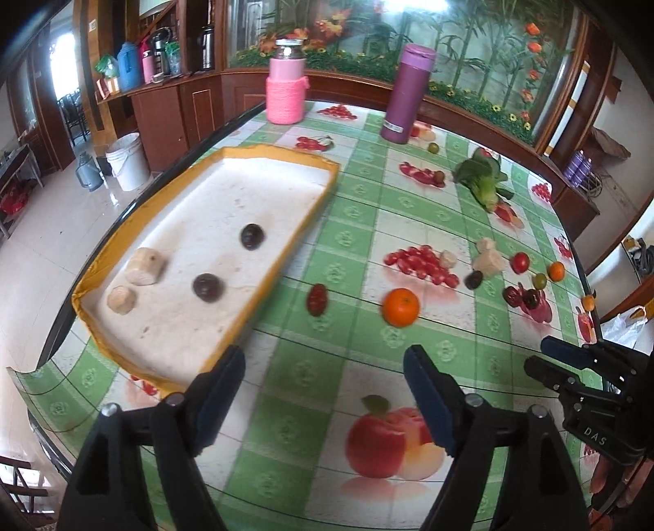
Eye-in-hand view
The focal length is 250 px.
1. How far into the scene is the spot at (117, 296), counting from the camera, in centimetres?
18.4
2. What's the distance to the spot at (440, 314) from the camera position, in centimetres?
23.7
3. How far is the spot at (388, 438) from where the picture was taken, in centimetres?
16.8
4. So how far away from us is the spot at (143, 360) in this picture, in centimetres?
17.1
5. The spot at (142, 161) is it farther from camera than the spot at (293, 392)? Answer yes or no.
Yes
